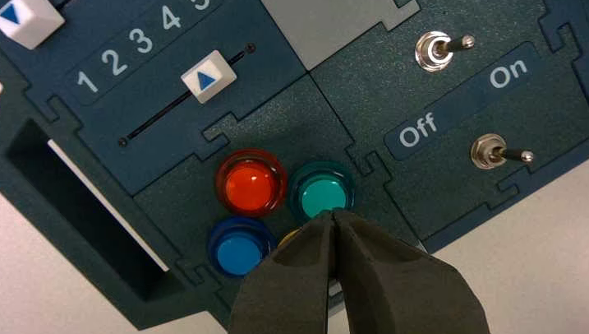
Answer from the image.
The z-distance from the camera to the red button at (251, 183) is 15.4 cm.
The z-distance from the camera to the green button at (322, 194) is 15.6 cm.
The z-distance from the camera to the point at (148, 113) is 15.4 cm.
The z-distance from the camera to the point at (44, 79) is 15.0 cm.
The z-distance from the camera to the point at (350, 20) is 14.4 cm.
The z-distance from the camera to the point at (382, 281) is 7.9 cm.
